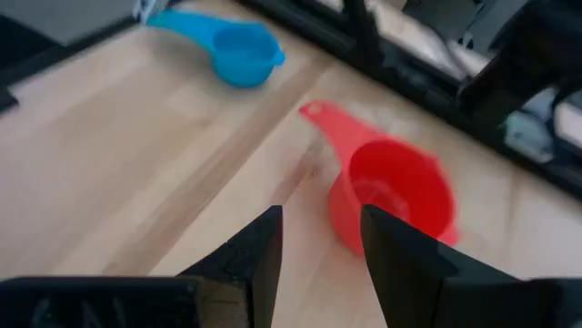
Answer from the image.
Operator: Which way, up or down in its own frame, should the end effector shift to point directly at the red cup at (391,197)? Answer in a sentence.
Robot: The gripper should go down.
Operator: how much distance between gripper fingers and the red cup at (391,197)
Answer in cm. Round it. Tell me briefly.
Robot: About 16 cm.
